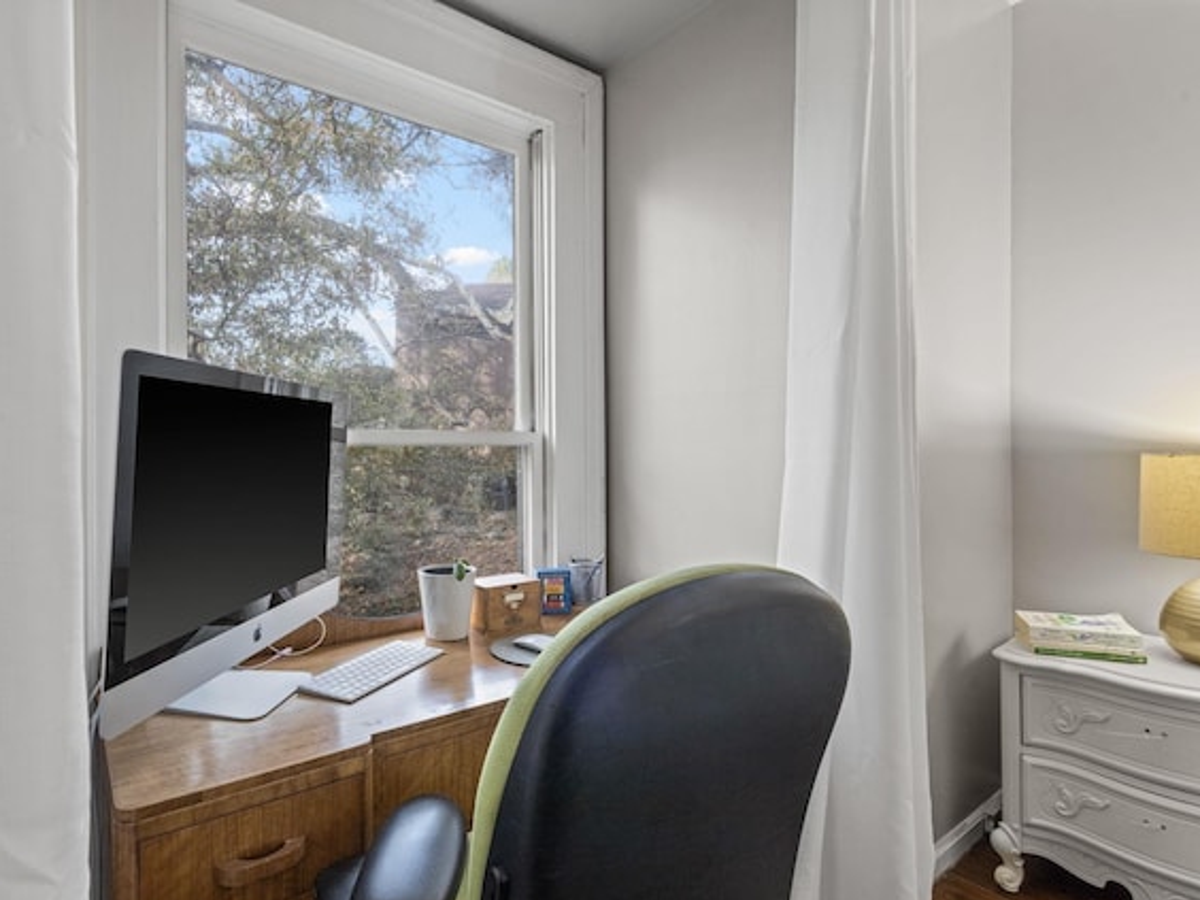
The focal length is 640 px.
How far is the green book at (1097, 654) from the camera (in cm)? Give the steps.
Edges: (1034, 652), (1148, 659)
True size ~ 29.8 cm
Size in pixels = sqrt((1148 - 1034)**2 + (659 - 652)**2) = 114 px
Distance = focal length * true size / size in pixels = 640 * 29.8 / 114 = 167.3 cm
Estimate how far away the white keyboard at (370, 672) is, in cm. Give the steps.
Edges: (315, 697), (432, 645)
True size ~ 27.9 cm
Size in pixels = sqrt((432 - 315)**2 + (697 - 645)**2) = 128 px
Distance = focal length * true size / size in pixels = 640 * 27.9 / 128 = 139.5 cm
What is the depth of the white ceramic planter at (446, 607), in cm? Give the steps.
Edges: (446, 564), (446, 642)
True size ~ 20.4 cm
Size in pixels = 642 - 564 = 78 px
Distance = focal length * true size / size in pixels = 640 * 20.4 / 78 = 167.4 cm
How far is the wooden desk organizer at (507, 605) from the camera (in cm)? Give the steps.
Edges: (472, 605), (541, 605)
True size ~ 19.0 cm
Size in pixels = 541 - 472 = 69 px
Distance = focal length * true size / size in pixels = 640 * 19.0 / 69 = 176.2 cm
